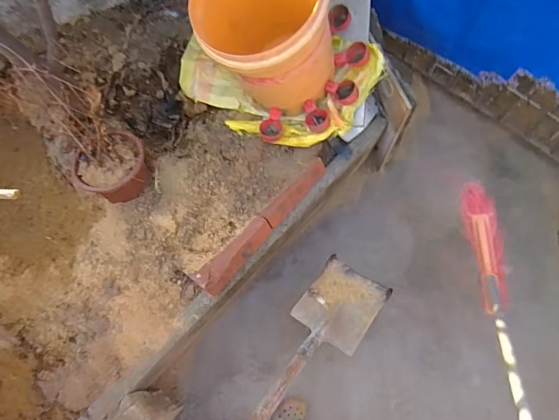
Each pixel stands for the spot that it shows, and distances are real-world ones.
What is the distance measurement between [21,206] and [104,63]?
0.506 m

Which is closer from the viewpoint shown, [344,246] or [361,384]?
[361,384]

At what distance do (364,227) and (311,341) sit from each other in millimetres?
557

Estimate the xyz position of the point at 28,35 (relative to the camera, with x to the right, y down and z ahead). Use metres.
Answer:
(-0.810, -0.564, 1.277)

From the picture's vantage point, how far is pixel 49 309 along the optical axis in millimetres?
1014

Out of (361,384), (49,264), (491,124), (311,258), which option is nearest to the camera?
(49,264)

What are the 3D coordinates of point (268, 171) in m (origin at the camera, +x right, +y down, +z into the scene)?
(-0.031, -0.107, 1.098)

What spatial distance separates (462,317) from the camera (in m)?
1.249

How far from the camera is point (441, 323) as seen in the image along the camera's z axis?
1.258 metres

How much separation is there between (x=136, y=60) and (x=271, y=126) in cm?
50.6

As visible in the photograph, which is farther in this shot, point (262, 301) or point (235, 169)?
point (262, 301)

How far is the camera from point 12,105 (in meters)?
1.197

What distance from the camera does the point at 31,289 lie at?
1024 millimetres

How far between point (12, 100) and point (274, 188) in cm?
83.8

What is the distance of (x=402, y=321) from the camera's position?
1.265 m

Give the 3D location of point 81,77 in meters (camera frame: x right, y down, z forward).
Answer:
(-0.600, -0.402, 1.202)

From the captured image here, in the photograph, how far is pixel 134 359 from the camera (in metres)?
0.973

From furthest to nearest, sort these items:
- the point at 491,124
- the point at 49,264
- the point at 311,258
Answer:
the point at 491,124
the point at 311,258
the point at 49,264

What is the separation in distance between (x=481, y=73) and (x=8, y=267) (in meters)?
1.567

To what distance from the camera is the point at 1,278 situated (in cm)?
104.4

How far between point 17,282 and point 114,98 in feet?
1.946

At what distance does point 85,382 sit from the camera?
960 millimetres

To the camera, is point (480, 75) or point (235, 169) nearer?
point (235, 169)
